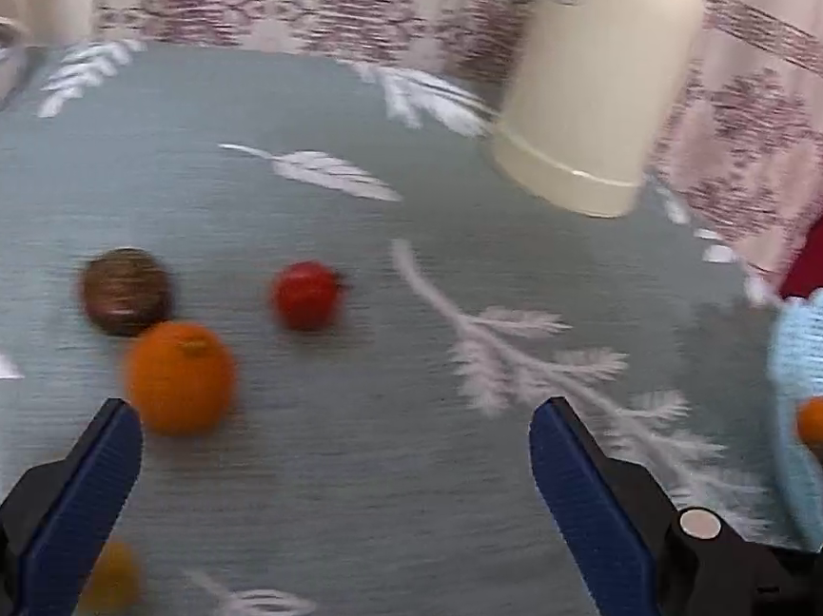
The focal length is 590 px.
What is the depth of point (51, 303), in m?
0.232
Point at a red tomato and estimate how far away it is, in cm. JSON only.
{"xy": [306, 294], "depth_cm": 24.0}
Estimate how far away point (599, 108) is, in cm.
35.0
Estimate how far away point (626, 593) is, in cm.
6.5
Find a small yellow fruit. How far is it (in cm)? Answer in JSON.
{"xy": [111, 577], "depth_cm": 13.3}
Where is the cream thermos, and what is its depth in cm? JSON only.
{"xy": [609, 40], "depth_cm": 32.6}
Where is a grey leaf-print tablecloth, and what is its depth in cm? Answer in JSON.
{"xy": [338, 202], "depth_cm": 32.9}
